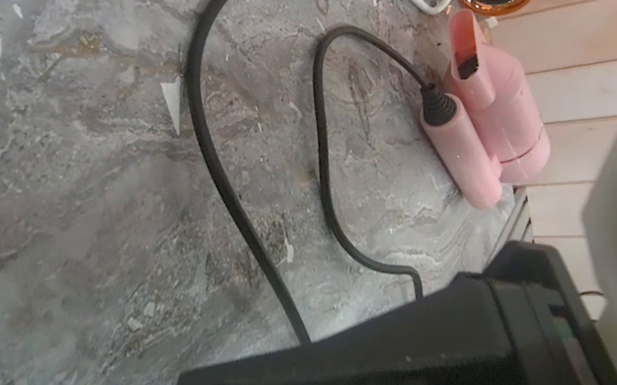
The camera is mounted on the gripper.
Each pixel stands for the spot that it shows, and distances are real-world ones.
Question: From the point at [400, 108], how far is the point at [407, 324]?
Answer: 25.2 cm

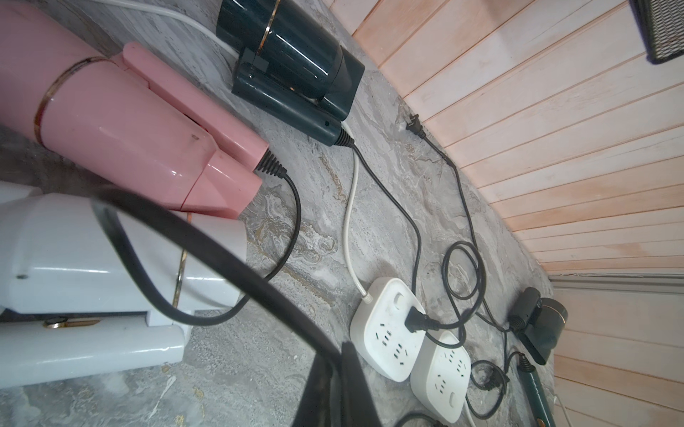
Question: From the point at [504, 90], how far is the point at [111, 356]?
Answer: 54.9 cm

